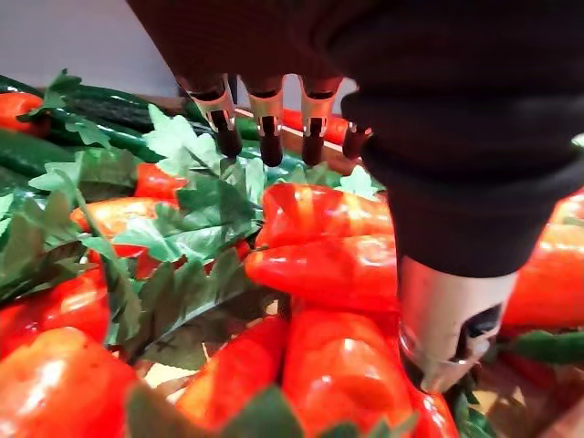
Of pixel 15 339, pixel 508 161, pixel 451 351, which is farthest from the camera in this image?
pixel 15 339

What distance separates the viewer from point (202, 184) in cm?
16.2

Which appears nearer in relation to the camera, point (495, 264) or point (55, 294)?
point (495, 264)

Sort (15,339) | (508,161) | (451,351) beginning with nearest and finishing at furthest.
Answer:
1. (508,161)
2. (451,351)
3. (15,339)

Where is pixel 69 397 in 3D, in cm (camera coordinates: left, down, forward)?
(8.3, 6.1, 9.9)

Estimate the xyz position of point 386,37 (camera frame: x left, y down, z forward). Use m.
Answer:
(-0.014, -0.031, 0.045)

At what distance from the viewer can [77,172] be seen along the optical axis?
0.581ft

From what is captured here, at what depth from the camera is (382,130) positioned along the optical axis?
56 mm

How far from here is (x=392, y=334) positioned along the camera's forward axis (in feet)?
0.36

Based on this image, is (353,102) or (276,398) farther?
(276,398)

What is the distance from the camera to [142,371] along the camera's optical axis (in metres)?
0.12

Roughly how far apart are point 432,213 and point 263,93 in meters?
0.11

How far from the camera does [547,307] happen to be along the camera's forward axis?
0.11 meters

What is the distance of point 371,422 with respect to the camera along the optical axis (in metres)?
0.10

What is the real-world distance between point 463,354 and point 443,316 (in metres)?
0.01

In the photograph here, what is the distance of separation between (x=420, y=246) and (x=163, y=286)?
112mm

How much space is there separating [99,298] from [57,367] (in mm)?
28

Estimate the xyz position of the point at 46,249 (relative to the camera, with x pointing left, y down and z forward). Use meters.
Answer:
(0.117, 0.010, 0.127)

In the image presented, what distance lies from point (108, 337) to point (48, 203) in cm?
7.1

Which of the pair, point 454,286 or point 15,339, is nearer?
point 454,286

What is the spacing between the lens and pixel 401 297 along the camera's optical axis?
80 mm

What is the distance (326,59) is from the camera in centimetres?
6.1
